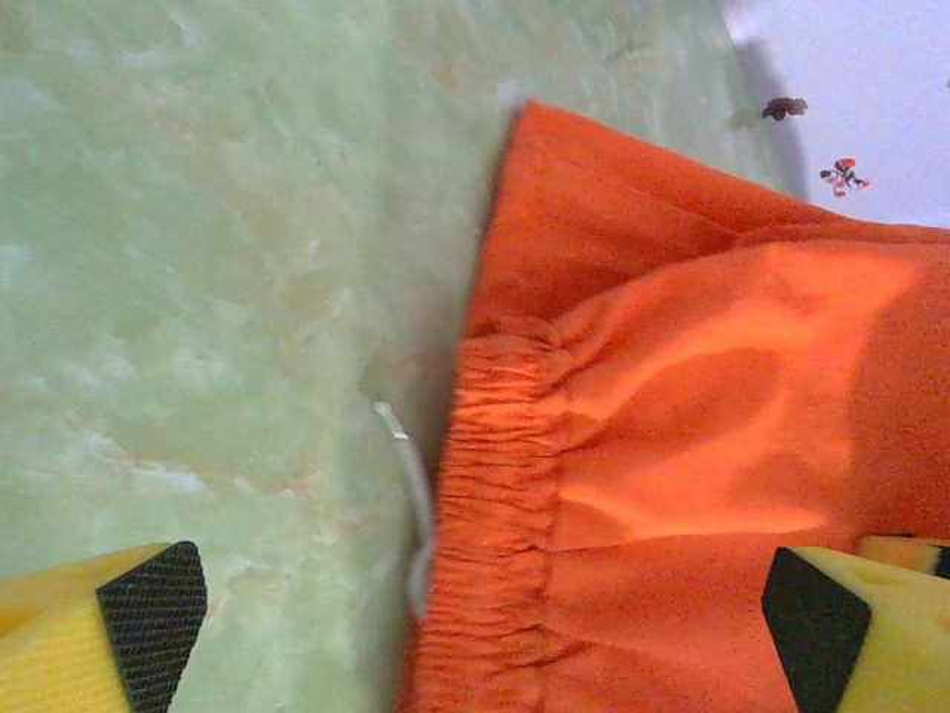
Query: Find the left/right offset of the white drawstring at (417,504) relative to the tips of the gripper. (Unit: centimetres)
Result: It's 2.4cm to the left.
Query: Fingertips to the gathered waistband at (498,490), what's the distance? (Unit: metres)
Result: Around 0.112m to the gathered waistband at (498,490).
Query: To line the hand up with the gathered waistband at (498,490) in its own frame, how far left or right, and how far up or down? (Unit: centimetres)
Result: Shift 0.5cm to the right and 7.0cm down.
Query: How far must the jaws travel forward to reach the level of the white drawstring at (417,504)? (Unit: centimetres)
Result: Something like 9.5cm.
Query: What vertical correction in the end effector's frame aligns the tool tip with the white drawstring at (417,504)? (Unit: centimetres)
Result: You'd move 8.3cm down.
